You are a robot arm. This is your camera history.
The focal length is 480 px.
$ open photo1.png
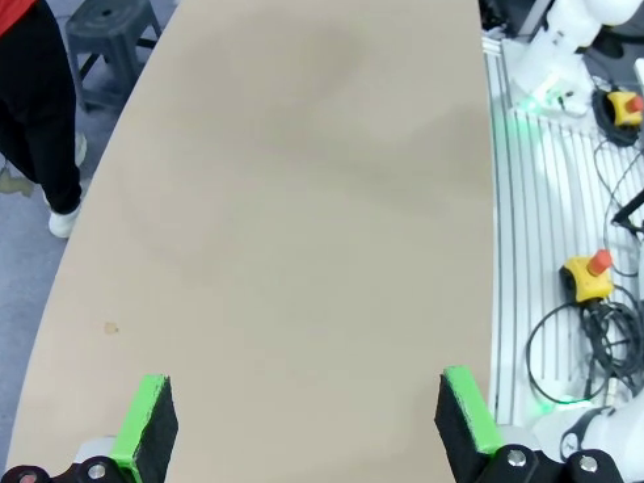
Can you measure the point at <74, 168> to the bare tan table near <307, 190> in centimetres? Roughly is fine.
99
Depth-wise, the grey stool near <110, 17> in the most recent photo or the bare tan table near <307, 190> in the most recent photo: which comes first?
bare tan table
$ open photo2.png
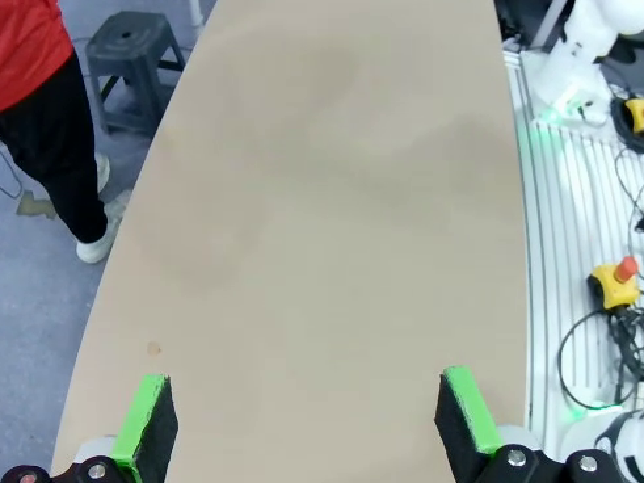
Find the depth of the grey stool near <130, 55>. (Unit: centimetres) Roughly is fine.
142
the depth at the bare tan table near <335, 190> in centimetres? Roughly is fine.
70
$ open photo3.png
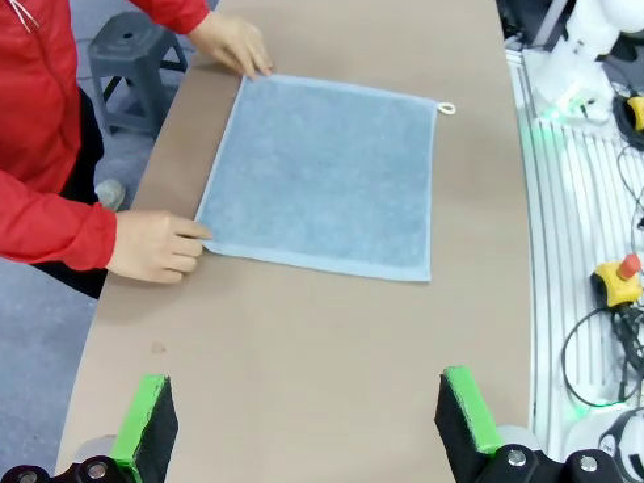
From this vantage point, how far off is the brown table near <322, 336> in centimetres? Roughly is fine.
60
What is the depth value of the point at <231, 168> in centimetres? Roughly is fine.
71
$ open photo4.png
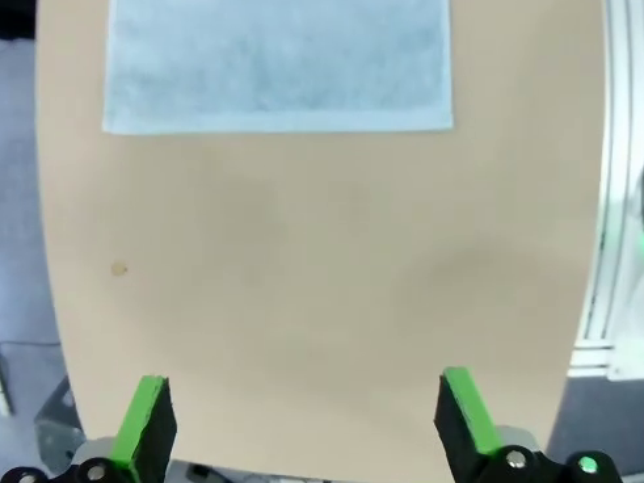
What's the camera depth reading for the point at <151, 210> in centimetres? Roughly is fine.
47
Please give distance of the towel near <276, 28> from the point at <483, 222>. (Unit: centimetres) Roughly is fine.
27
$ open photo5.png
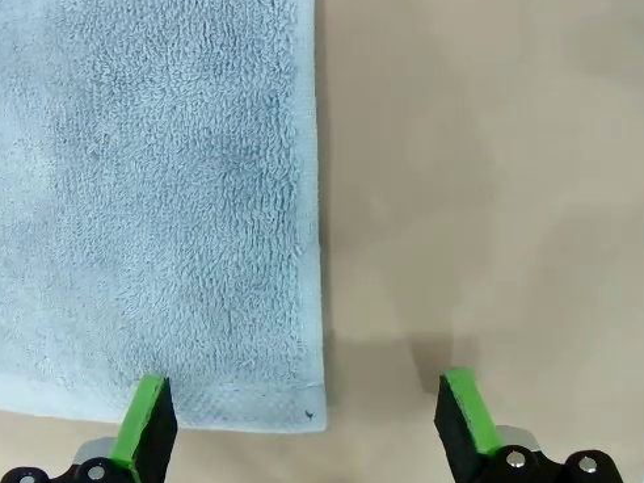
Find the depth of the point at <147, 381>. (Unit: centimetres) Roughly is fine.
13
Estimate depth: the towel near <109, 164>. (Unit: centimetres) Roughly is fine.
13
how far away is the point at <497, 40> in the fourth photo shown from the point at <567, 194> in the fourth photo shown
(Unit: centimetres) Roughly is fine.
16
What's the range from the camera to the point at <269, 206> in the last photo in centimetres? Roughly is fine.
13
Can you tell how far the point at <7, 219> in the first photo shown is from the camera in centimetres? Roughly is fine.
152
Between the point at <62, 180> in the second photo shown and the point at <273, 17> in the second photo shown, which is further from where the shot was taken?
point at <62, 180> in the second photo shown
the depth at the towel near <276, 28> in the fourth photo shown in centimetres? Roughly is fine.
41
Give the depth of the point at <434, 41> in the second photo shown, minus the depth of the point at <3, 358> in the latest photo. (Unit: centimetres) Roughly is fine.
73
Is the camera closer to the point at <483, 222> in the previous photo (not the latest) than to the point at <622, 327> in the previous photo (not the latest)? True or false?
true
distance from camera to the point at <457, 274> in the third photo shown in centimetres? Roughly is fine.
65
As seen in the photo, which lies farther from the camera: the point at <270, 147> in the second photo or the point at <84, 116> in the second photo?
point at <84, 116> in the second photo
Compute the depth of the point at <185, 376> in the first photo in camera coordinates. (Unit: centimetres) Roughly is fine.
55
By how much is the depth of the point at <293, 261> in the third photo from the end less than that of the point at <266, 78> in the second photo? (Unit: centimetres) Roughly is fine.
15
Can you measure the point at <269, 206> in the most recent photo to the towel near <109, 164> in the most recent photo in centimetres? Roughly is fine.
5
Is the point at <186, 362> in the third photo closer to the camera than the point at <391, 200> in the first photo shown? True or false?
true
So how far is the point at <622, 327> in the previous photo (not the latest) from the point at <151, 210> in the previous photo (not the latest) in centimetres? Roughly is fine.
63
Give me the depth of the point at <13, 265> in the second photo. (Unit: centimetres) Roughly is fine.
152
